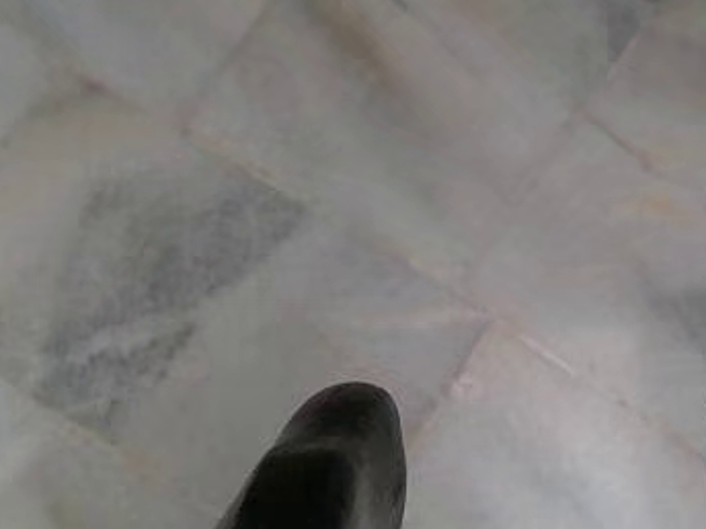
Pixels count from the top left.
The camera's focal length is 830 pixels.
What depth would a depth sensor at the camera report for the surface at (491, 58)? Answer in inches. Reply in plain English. Maybe 28.5 inches.
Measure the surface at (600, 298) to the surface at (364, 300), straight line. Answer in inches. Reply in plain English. It's about 7.6 inches.
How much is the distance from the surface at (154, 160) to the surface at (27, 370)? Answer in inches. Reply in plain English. It's about 7.9 inches.
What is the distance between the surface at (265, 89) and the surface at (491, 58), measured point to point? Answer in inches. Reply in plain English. I'd say 7.7 inches.
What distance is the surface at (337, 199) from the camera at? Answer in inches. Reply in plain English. Maybe 28.0 inches.
